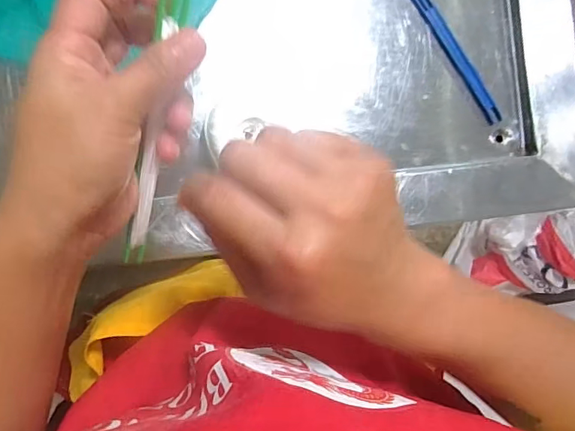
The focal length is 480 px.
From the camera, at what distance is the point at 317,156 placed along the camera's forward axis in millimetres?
202

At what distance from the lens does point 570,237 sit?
3.450ft

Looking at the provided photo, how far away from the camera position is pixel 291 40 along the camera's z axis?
1.513 ft

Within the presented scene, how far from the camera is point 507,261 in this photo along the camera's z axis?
1.119m

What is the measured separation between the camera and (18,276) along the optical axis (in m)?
0.212

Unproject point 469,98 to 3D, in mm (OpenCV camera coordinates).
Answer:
(170, -107, 469)

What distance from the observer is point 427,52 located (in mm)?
466

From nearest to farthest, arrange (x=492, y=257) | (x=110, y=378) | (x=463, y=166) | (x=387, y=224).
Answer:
(x=387, y=224)
(x=110, y=378)
(x=463, y=166)
(x=492, y=257)

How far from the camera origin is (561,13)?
18.57 inches

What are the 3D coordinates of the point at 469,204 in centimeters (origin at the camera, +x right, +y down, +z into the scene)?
(16.5, -0.8, 44.5)

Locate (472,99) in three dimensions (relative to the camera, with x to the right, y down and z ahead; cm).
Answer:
(17.3, -10.5, 47.0)

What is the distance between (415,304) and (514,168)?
0.277 metres

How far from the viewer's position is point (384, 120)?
457 millimetres

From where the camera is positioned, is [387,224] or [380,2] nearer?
[387,224]

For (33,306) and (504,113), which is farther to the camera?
(504,113)

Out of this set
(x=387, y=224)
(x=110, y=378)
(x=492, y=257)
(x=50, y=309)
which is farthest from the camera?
(x=492, y=257)

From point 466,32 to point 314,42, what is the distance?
5.65 inches

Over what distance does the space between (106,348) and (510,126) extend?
1.342 feet

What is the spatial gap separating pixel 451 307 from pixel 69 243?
0.613ft

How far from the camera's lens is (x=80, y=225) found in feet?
0.710

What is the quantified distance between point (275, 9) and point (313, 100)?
3.46 inches

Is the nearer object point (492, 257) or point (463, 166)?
point (463, 166)

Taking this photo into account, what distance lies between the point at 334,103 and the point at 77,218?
0.992 feet
